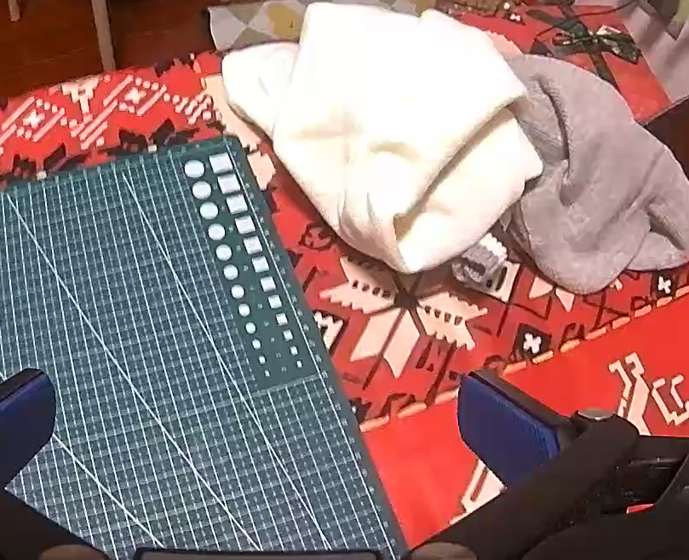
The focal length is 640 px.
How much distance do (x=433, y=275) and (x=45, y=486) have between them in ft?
0.85

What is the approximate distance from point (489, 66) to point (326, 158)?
0.11m

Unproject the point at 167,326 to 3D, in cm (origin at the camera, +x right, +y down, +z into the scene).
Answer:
(-10.1, 2.8, 35.3)

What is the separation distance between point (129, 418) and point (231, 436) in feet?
0.18

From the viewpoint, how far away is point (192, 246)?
1.263 feet

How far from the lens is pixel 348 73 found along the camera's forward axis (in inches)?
14.28

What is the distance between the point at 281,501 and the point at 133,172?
9.39 inches

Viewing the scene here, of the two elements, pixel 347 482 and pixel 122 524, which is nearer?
pixel 122 524

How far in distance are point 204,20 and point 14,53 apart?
1.412 feet

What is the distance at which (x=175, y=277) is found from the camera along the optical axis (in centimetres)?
37.1

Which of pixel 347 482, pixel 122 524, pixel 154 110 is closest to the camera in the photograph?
pixel 122 524

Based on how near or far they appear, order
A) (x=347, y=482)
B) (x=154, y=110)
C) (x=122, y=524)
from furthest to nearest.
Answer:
(x=154, y=110), (x=347, y=482), (x=122, y=524)

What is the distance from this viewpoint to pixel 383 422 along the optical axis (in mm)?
344

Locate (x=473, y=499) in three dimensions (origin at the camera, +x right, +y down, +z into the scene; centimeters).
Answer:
(7.2, 11.9, 32.6)

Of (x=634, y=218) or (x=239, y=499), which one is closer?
(x=239, y=499)

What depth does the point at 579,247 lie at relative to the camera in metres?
0.40

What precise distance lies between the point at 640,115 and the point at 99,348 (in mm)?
925

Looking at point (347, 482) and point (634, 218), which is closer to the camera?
point (347, 482)

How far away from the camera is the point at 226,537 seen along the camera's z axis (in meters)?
0.30

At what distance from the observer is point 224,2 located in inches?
52.03

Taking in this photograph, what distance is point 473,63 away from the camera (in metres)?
0.35

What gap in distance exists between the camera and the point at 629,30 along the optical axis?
1.17 m

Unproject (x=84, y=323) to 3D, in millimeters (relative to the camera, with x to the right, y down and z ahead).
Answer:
(-149, 27, 345)
